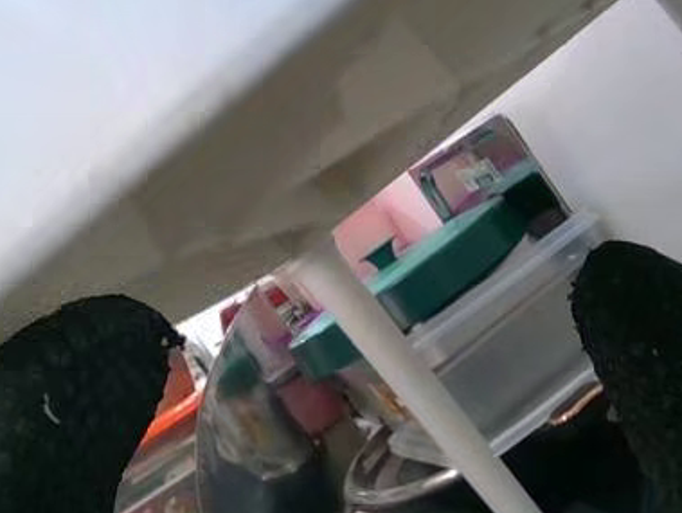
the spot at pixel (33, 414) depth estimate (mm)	67
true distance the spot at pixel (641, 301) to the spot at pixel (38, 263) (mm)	67
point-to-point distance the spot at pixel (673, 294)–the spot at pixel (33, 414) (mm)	70
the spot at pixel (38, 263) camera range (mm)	71
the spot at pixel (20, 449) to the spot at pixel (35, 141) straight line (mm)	28
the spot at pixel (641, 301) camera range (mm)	86
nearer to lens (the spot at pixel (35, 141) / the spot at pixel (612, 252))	spot at pixel (35, 141)
